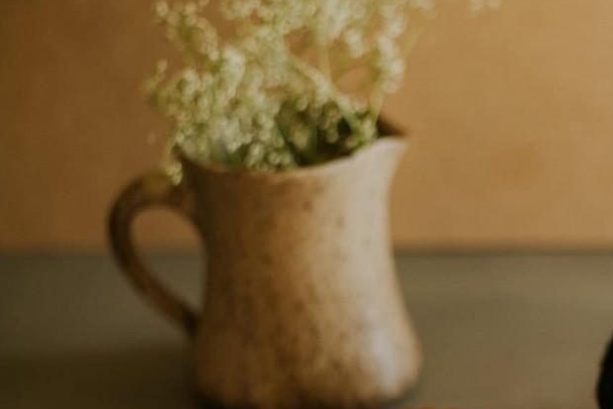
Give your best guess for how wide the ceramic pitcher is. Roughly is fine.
16 cm.
